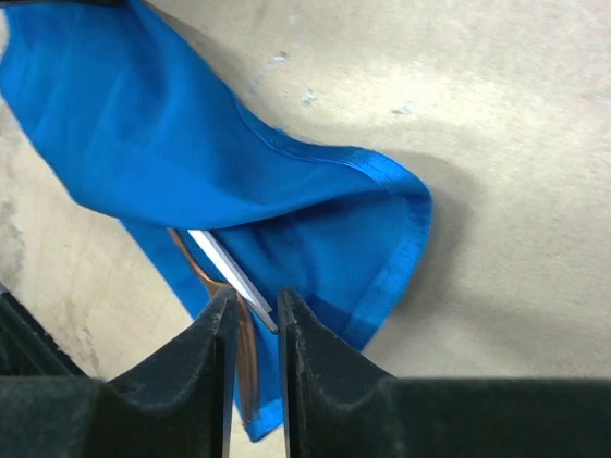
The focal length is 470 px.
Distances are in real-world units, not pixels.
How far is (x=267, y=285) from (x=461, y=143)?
87 mm

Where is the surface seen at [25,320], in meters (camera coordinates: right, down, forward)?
(-0.232, 0.076, 0.368)

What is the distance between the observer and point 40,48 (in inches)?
9.70

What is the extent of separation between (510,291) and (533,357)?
2.1cm

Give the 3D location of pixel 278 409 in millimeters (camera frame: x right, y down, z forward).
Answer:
(-11, 72, 185)

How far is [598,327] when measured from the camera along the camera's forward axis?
13.5 centimetres

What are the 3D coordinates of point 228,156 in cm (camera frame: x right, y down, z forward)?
(-2.9, -2.7, 17.6)

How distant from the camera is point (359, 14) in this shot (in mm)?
159

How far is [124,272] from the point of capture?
0.882 feet

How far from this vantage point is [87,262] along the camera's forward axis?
29.3 cm

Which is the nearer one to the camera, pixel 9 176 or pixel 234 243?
pixel 234 243

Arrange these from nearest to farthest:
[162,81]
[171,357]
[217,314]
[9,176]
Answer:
1. [171,357]
2. [217,314]
3. [162,81]
4. [9,176]

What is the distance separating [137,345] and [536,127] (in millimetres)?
236

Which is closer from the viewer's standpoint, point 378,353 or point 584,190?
point 584,190

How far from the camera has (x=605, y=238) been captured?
5.14 inches

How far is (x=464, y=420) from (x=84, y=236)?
29.9 cm

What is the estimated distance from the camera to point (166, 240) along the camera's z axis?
0.227m

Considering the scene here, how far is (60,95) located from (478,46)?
0.685ft

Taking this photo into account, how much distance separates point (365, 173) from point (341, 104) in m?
0.037

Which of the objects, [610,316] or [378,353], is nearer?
[610,316]

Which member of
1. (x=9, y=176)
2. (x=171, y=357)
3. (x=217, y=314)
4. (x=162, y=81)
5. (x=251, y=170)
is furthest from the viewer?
(x=9, y=176)

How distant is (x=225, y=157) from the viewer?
17.5 centimetres

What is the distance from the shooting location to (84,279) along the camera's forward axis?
300mm
